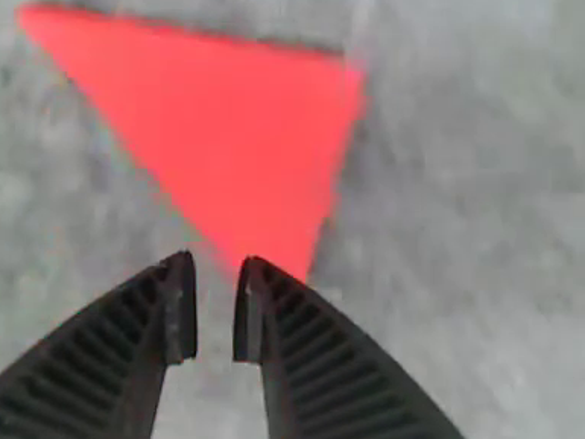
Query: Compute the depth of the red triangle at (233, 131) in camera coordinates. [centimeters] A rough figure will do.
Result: Around 15 cm.
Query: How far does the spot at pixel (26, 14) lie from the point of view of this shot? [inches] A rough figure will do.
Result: 5 in, roughly.
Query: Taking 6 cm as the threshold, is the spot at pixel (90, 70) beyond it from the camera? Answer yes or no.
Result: Yes
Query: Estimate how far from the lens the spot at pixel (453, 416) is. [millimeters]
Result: I'd estimate 202 mm.
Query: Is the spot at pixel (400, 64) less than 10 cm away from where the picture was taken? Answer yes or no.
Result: No
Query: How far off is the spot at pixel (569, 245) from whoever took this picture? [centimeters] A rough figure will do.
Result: Depth: 18 cm.
